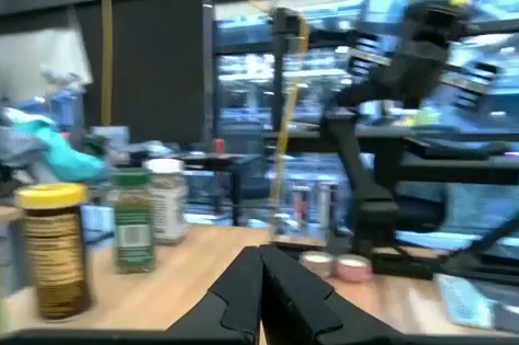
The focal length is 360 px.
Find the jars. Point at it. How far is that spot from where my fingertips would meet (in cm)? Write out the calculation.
Where the fingertips would meet: at (251, 262), depth ≈ 11.0 cm
Jars: at (53, 251), depth ≈ 27.6 cm
Forward = object depth - fingertip depth = 27.6 - 11.0 = 16.6 cm
Right of the fingertips ≈ -13.9 cm
Down from the fingertips ≈ 2.1 cm
Total distance = sqrt(forward^2 + right^2 + down^2) = sqrt(16.6^2 + (-13.9)^2 + 2.1^2) = 21.8 cm
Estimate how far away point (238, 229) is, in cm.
53.8
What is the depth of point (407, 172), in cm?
103.5
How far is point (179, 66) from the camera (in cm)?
326.7
